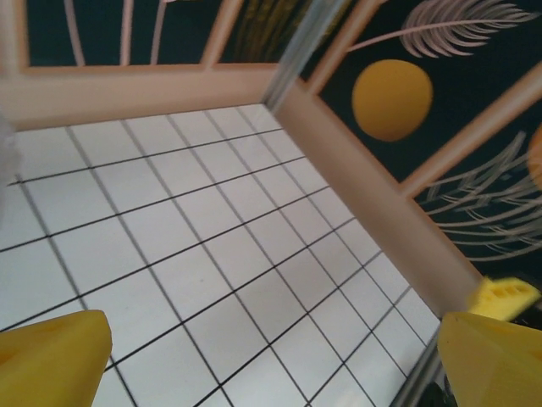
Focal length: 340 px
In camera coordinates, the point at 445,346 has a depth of 3.6 in.
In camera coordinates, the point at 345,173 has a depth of 34.2 in.
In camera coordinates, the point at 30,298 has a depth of 16.2 in.
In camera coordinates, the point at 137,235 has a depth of 20.8 in.
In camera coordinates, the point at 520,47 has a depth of 22.4 in.
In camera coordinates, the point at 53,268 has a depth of 17.5 in.
